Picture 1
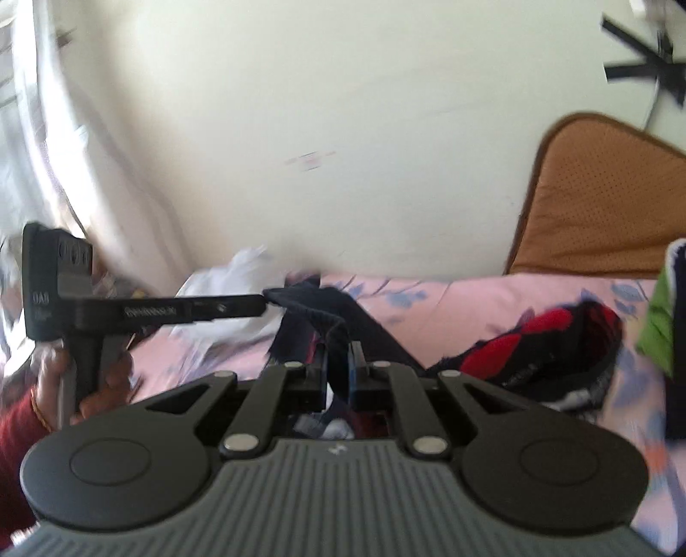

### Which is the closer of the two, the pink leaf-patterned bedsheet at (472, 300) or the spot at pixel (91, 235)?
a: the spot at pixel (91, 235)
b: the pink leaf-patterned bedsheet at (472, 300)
b

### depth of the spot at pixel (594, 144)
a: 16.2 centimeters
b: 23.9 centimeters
b

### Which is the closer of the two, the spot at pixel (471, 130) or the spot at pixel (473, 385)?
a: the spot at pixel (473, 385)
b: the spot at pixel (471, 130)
a

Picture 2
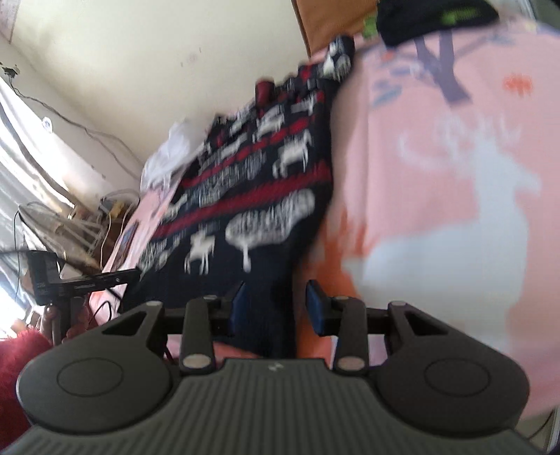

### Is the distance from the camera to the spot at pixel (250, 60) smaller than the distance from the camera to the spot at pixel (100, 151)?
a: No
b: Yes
b

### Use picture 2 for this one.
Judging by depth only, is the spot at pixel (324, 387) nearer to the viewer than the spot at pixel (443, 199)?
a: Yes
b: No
a

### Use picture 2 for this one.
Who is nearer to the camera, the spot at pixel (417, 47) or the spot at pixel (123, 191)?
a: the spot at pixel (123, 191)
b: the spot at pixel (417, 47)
b

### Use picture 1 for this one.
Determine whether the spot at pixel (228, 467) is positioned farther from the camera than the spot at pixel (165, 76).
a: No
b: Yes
a

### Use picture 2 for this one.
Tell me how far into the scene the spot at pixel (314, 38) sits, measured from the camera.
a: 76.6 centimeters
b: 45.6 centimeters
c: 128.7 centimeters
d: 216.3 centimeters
b

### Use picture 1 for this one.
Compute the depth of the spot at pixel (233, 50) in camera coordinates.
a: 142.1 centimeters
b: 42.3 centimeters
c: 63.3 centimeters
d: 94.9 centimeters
b

